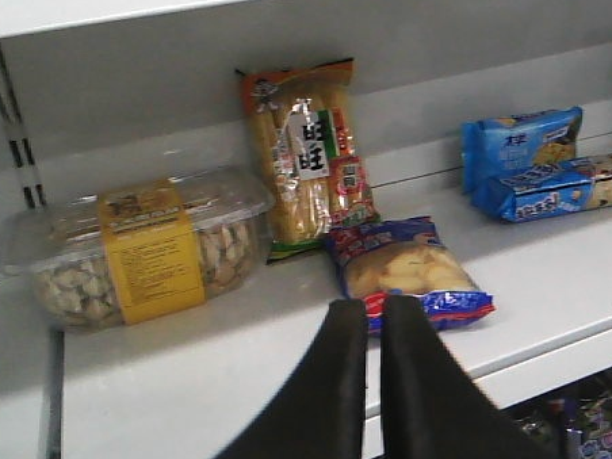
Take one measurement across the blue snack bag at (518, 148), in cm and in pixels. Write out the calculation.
Actual size ≈ 13.7 cm
Edge pixels: (461, 157), (574, 141)
Size in pixels = √((574 - 461)² + (157 - 141)²) = 114 px
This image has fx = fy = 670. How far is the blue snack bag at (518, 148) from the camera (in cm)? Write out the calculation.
Distance from the camera = focal length × actual size / size in pixels = 670 × 13.7 / 114 = 80.5 cm
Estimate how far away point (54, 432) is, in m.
0.488
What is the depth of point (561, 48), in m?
0.879
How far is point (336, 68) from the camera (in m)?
0.734
